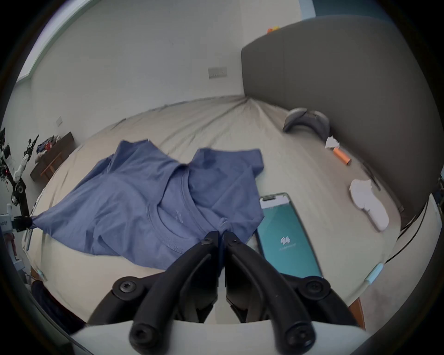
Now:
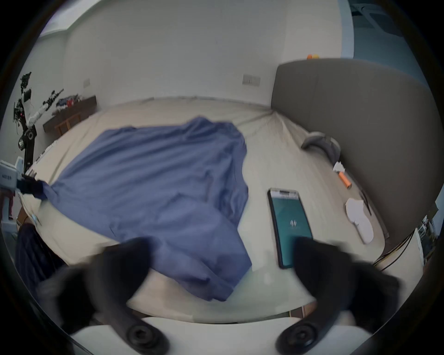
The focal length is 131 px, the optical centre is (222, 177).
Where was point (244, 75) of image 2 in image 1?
[209, 69]
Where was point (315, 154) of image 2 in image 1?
[301, 134]
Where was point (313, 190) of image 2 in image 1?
[307, 182]
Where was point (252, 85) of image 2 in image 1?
[220, 77]
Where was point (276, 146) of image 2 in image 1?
[254, 137]
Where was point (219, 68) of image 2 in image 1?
[181, 70]
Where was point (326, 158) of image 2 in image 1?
[315, 135]
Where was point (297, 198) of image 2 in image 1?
[288, 201]
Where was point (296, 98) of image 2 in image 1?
[267, 78]
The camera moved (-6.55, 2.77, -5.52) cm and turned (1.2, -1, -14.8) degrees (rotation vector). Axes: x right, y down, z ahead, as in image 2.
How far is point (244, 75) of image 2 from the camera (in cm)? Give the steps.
Match in image 1: (209, 69)
Lens distortion: too large to triangulate
Depth ~ 103.6 cm
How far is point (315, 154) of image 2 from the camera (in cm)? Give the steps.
Match in image 1: (301, 134)
Lens distortion: too large to triangulate
Depth ~ 45.0 cm
